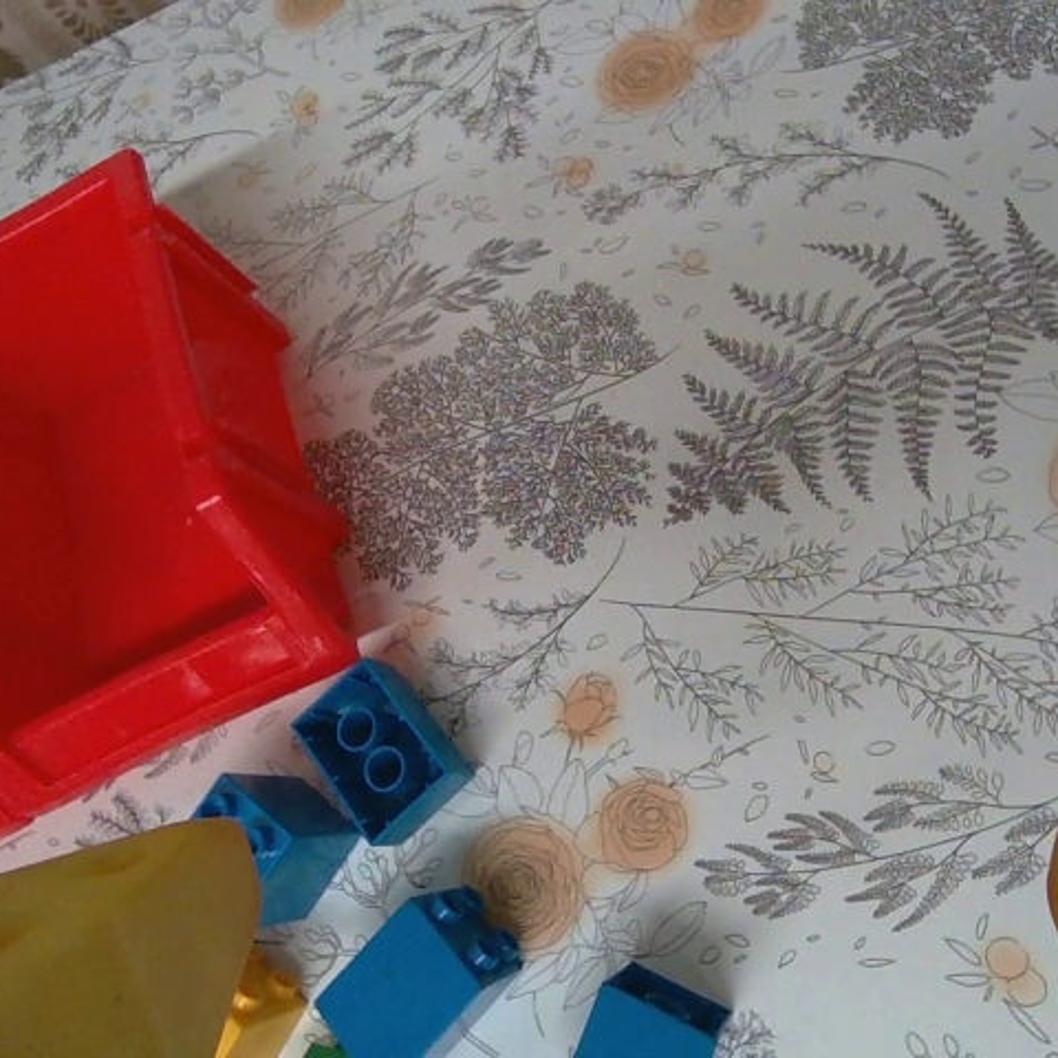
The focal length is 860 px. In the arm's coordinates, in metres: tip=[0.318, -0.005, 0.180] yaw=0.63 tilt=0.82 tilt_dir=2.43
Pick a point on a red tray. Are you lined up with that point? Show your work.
Red tray: pixel (135, 538)
Spot straight below the gripper: (787, 848)
Gap right in the picture ≈ -0.236 m
Gap up in the picture ≈ 0.114 m
Picture right, in the arm's axes = (cos(yaw), sin(yaw)) = (cos(0.63), sin(0.63)) = (0.808, 0.589)
Picture up, in the arm's axes = (-sin(yaw), cos(yaw)) = (-0.589, 0.808)
Move = gap right · picture right + gap up · picture up = -0.236 · (0.808, 0.589) + 0.114 · (-0.589, 0.808) = (-0.258, -0.047) m
New position = tip + move = (0.318, -0.005) + (-0.258, -0.047) = (0.060, -0.052) m
Distance to move = √((-0.258)² + (-0.047)²) = 0.262 m
Lined up (within 0.02 m)? 0.262 ≥ 0.02, so no
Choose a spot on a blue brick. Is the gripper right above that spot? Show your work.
Blue brick: pixel (369, 732)
Spot straight below the gripper: (787, 848)
Gap right in the picture ≈ -0.128 m
Gap up in the picture ≈ 0.036 m
Picture right, in the arm's axes = (cos(yaw), sin(yaw)) = (cos(0.63), sin(0.63)) = (0.808, 0.589)
Picture up, in the arm's axes = (-sin(yaw), cos(yaw)) = (-0.589, 0.808)
Move = gap right · picture right + gap up · picture up = -0.128 · (0.808, 0.589) + 0.036 · (-0.589, 0.808) = (-0.125, -0.046) m
New position = tip + move = (0.318, -0.005) + (-0.125, -0.046) = (0.193, -0.051) m
Distance to move = √((-0.125)² + (-0.046)²) = 0.133 m
Lined up (within 0.02 m)? 0.133 ≥ 0.02, so no
